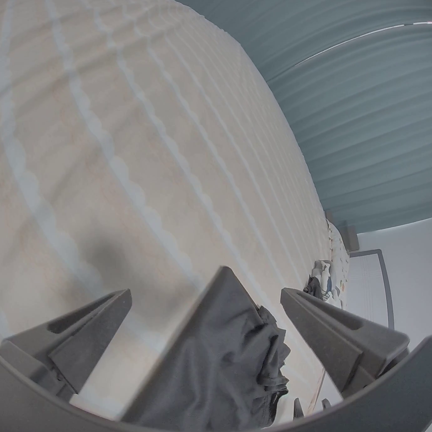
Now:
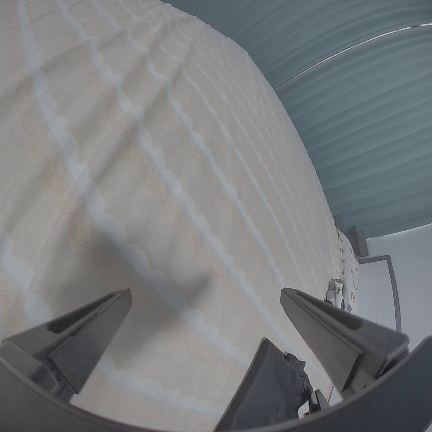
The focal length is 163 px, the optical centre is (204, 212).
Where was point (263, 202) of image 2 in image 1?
[232, 139]
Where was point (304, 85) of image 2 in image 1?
[299, 77]
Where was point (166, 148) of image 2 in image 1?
[139, 68]
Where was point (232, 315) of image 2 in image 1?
[182, 212]
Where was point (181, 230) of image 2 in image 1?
[139, 115]
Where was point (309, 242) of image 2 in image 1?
[290, 206]
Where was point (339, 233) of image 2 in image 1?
[328, 224]
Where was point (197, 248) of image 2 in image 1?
[151, 133]
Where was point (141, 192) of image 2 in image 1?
[111, 83]
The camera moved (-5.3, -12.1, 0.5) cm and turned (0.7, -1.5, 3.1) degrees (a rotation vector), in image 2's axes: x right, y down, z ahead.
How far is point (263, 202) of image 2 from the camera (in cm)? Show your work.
In image 1: (232, 139)
Lens distortion: too large to triangulate
Depth ~ 28.6 cm
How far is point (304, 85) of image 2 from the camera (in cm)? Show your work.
In image 1: (299, 77)
Lens distortion: too large to triangulate
Depth ~ 92.9 cm
